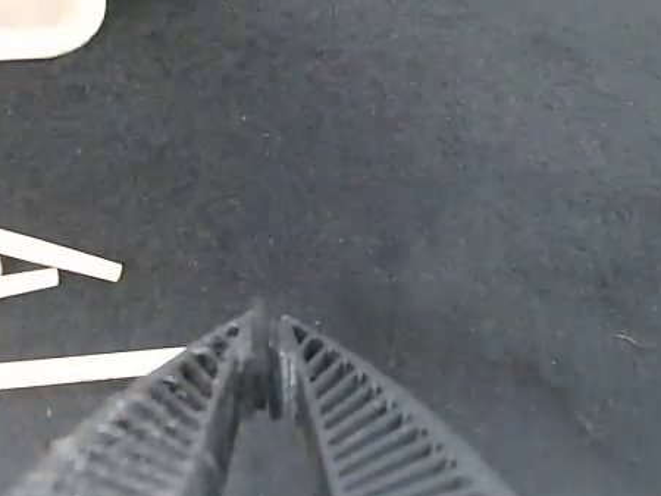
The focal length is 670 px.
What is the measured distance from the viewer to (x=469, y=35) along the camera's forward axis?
19.8cm

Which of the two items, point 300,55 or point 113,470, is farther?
point 300,55

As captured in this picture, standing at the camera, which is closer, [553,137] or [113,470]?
[113,470]

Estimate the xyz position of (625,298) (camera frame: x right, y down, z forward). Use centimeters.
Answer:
(7.7, 1.3, 18.0)

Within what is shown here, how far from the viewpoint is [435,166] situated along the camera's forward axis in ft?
0.606

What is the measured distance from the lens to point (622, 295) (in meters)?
0.180

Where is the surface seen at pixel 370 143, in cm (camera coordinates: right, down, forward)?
(1.1, -2.9, 18.4)

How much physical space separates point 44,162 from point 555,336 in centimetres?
13.9

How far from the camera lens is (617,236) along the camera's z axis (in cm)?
18.5

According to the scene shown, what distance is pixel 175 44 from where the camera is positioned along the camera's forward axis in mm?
186

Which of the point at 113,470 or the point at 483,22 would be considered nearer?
the point at 113,470

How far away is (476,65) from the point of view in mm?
196

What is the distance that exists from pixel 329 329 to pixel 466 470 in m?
0.080

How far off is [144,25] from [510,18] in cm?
10.8

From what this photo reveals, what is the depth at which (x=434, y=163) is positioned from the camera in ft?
0.607

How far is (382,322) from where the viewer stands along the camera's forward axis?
17.0 cm

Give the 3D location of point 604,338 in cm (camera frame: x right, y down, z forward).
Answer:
(7.0, 2.3, 17.6)

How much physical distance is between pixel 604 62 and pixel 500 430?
0.371 feet

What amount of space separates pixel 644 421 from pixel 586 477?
2.1 cm

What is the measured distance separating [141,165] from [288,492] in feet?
0.294

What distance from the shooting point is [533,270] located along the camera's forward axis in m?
0.179
